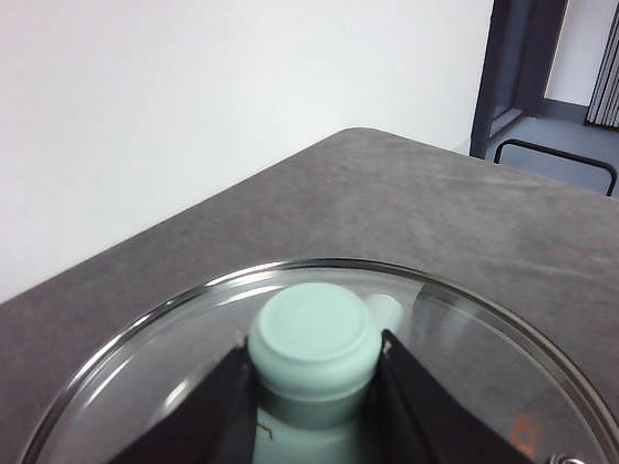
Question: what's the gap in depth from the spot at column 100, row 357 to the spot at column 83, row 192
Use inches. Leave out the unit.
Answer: 16

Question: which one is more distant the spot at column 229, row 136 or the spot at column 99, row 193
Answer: spot at column 229, row 136

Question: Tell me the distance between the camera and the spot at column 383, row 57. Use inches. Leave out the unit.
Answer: 37

